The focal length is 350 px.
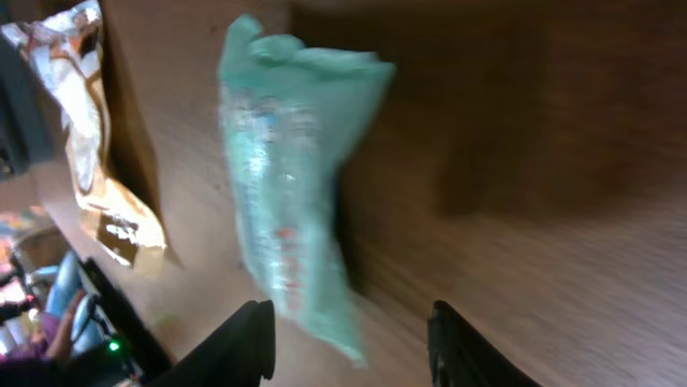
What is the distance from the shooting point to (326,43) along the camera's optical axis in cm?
13.0

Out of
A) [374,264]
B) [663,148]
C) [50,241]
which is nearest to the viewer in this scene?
[663,148]

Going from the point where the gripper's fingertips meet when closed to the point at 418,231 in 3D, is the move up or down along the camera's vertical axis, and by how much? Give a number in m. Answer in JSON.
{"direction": "up", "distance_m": 0.021}

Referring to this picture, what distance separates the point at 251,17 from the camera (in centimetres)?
15.2

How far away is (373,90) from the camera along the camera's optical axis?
0.373 ft

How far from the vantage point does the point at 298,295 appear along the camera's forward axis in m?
0.131

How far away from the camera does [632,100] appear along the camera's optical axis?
7.8 cm

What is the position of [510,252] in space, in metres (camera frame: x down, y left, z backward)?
(0.018, -0.053, -0.107)

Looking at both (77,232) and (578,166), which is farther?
(77,232)

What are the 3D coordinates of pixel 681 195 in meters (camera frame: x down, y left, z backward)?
(0.001, -0.077, -0.078)

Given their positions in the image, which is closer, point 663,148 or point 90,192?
point 663,148

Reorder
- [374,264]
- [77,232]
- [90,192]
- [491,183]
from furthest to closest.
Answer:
[77,232], [90,192], [374,264], [491,183]

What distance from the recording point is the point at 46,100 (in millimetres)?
454

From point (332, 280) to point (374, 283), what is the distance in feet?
0.085

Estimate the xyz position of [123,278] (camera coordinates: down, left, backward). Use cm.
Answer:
(11.7, 29.4, -46.9)

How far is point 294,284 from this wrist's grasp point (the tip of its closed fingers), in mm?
38

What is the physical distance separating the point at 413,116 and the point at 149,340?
0.510 meters

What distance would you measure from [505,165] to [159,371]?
520 millimetres

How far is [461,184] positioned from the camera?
112mm

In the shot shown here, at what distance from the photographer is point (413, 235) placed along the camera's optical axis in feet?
0.425

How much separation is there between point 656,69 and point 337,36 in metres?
0.091

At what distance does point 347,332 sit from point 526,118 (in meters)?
0.104

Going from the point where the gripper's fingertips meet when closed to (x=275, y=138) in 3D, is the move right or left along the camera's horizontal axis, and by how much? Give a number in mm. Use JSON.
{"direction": "left", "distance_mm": 21}

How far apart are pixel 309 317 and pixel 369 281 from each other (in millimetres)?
32

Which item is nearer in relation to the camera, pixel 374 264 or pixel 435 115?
pixel 435 115

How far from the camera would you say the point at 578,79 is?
84 millimetres

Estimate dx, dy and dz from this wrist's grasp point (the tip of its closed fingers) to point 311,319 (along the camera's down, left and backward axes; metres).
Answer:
(0.014, 0.011, -0.039)
